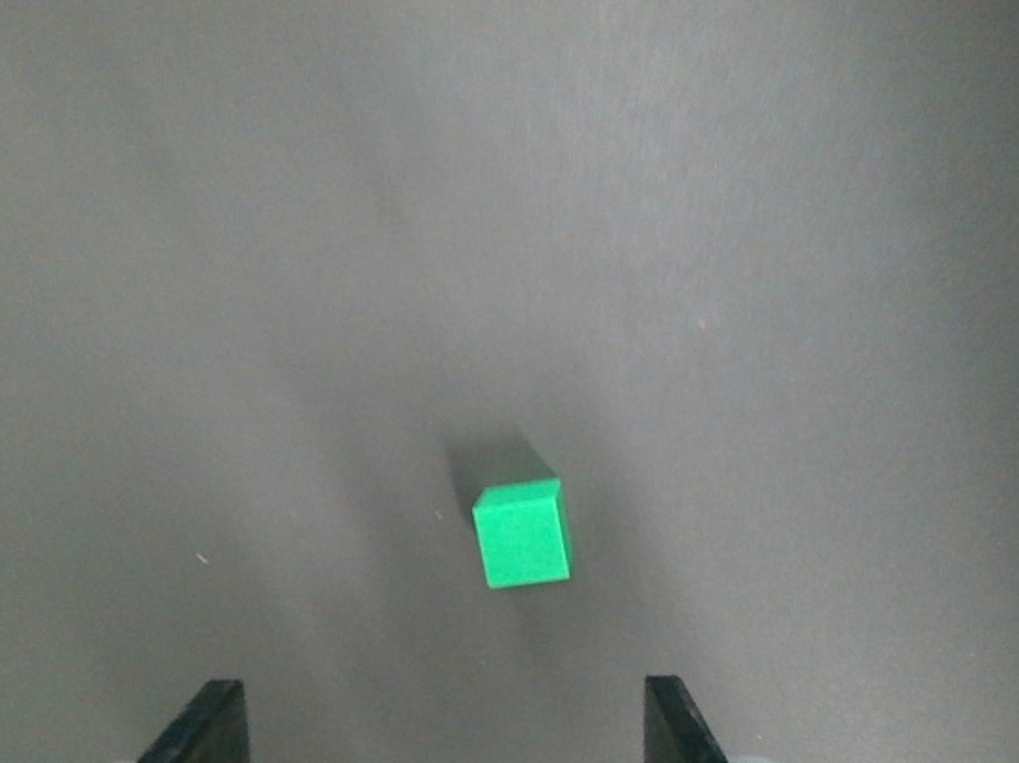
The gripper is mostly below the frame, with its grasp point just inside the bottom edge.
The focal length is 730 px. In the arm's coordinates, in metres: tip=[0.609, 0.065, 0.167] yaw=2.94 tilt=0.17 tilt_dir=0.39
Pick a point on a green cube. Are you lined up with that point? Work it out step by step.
Green cube: pixel (521, 527)
Where the gripper would land: (516, 542)
Gap right in the picture ~ 0.003 m
Gap up in the picture ~ 0.007 m
Picture right, in the arm's axes = (cos(yaw), sin(yaw)) = (cos(2.94), sin(2.94)) = (-0.980, 0.200)
Picture up, in the arm's axes = (-sin(yaw), cos(yaw)) = (-0.200, -0.980)
Move = gap right * picture right + gap up * picture up = 0.003 * (-0.980, 0.200) + 0.007 * (-0.200, -0.980) = (-0.004, -0.006) m
Goal = tip + move = (0.609, 0.065) + (-0.004, -0.006) = (0.605, 0.059) m
Distance to move = sqrt((-0.004)**2 + (-0.006)**2) = 0.007 m
Lined up (within 0.02 m)? 0.007 < 0.02, so yes
